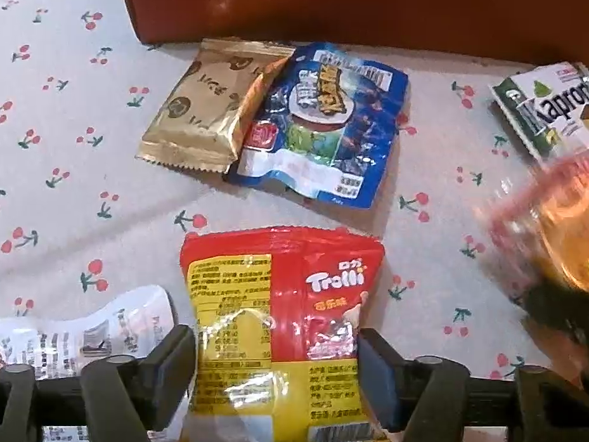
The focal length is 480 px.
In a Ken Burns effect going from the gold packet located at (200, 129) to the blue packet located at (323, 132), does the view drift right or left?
right
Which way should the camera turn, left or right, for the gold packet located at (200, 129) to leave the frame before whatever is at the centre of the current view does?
right
